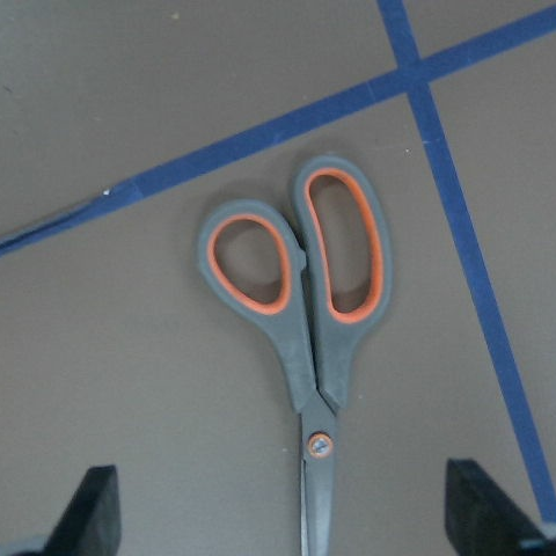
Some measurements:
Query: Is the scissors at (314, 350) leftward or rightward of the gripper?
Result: Right, I think.
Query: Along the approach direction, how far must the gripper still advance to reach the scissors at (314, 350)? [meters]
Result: About 0.067 m along the axis.
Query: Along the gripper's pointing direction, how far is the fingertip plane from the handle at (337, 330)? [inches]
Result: 2.5 in from the fingertips.
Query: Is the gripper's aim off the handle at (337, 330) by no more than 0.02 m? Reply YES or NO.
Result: NO.
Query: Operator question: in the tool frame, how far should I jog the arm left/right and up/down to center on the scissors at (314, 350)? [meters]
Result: Go 0.019 m right and 0.021 m up.
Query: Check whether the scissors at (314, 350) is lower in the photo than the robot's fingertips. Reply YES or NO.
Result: NO.
